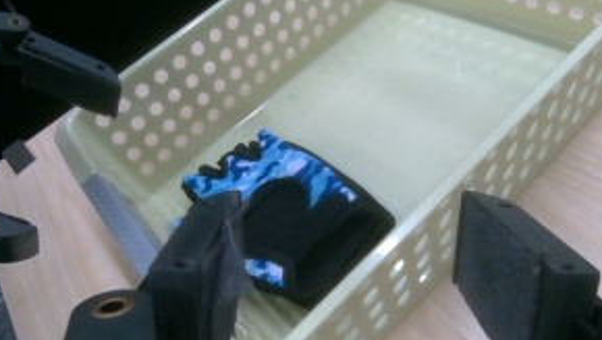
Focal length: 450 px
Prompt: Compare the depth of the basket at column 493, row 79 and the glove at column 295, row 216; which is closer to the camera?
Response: The glove.

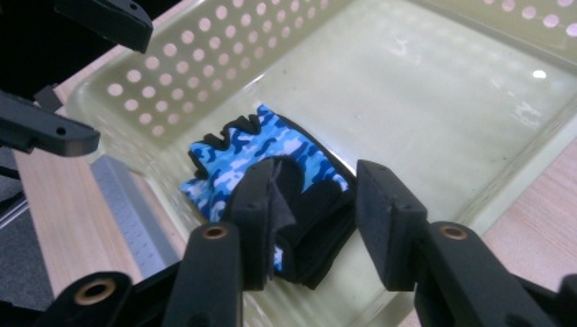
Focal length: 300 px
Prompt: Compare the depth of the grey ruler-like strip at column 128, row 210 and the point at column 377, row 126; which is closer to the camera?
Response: The grey ruler-like strip at column 128, row 210.

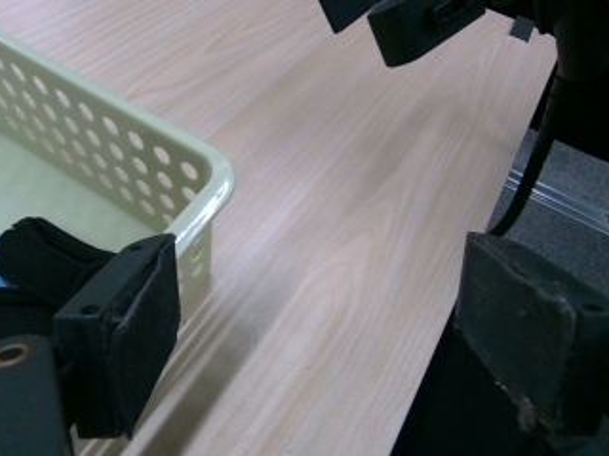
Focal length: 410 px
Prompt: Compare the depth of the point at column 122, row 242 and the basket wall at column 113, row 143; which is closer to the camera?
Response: The basket wall at column 113, row 143.

